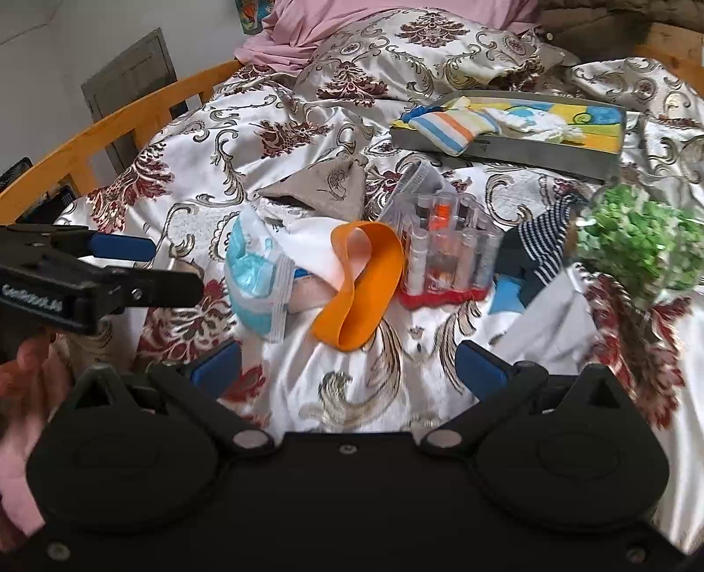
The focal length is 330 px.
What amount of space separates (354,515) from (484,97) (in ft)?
2.13

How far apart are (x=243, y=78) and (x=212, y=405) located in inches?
39.56

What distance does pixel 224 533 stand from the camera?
0.04 meters

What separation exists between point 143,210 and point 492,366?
0.43m

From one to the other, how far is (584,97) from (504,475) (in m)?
0.75

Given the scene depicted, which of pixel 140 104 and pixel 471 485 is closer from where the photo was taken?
pixel 471 485

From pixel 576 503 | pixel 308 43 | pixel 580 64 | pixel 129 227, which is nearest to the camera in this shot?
pixel 576 503

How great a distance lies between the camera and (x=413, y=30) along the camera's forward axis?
59.5 cm

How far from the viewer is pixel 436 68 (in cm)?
52.5

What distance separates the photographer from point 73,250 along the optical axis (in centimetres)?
18.9

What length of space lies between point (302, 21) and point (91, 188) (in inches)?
29.97

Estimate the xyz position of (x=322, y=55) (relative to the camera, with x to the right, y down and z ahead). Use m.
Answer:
(-0.078, -0.555, 0.680)

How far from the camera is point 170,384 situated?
72mm

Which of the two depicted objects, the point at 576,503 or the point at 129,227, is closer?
the point at 576,503

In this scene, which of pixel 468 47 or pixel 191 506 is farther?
pixel 468 47

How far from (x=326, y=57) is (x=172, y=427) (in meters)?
0.82

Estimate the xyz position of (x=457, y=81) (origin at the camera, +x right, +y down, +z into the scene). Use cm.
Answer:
(20.4, -37.9, 52.8)

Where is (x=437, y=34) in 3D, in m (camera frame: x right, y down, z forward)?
(0.192, -0.551, 0.570)

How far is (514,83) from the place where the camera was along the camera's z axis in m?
0.51

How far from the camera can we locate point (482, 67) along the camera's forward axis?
0.51 metres

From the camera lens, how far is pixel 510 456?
0.05 metres

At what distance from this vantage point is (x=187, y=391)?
2.77 inches

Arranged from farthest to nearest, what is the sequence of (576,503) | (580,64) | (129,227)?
(580,64)
(129,227)
(576,503)
